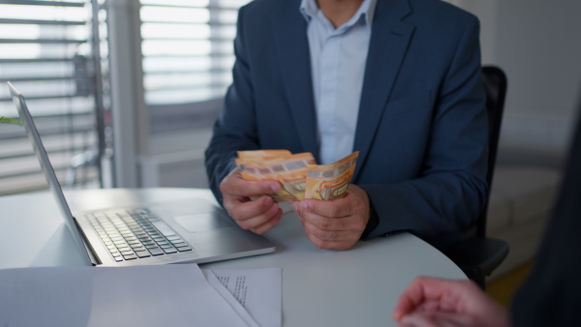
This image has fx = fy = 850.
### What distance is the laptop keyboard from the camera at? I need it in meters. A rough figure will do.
1.4

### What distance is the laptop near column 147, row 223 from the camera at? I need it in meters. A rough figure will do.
1.4

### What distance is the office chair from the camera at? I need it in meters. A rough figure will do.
1.6

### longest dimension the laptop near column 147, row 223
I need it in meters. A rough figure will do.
0.4

